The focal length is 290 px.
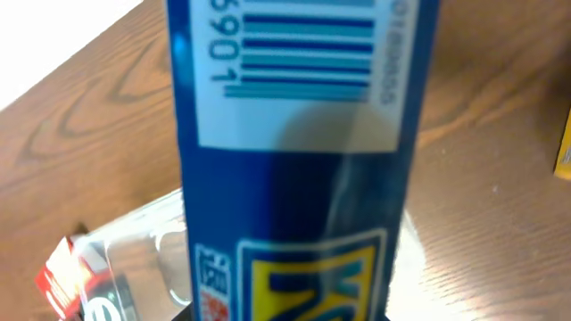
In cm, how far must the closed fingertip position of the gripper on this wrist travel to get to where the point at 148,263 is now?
35.3

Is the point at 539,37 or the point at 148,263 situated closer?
the point at 539,37

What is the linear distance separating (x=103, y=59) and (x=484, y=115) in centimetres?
49.0

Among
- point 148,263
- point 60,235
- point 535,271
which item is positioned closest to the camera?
point 535,271

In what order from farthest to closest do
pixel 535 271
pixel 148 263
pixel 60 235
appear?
1. pixel 60 235
2. pixel 148 263
3. pixel 535 271

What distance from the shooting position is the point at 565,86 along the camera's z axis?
0.26 metres

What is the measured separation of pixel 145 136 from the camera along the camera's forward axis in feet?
1.28

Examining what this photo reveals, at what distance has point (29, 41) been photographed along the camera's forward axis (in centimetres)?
39.3

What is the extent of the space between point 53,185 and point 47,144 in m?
0.07

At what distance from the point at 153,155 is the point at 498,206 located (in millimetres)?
396

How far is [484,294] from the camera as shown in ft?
0.89

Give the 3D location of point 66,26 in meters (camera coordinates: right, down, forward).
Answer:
(-0.297, -0.183, 0.393)

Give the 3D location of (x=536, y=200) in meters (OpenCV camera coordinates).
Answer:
(0.232, 0.037, 0.261)

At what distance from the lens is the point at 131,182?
1.296 ft

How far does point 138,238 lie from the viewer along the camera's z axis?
0.39 meters

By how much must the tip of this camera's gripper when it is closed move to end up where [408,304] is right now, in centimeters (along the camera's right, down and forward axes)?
(12.6, 11.1, 19.4)

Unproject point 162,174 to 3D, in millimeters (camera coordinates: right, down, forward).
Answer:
(-158, 20, 381)

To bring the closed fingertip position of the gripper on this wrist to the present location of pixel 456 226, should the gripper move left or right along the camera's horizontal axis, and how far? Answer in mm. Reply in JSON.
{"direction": "right", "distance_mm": 169}

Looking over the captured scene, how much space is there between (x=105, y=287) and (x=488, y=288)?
44.0cm

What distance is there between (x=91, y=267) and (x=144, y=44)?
31.2cm

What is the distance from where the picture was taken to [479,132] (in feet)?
0.91

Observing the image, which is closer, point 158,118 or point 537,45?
point 537,45

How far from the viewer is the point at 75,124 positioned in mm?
430

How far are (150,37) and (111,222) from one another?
263mm

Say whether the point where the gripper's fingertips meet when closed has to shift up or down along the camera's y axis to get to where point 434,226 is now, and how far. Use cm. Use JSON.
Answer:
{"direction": "down", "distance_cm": 3.2}

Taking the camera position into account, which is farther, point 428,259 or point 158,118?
point 158,118

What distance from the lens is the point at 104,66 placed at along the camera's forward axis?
0.42m
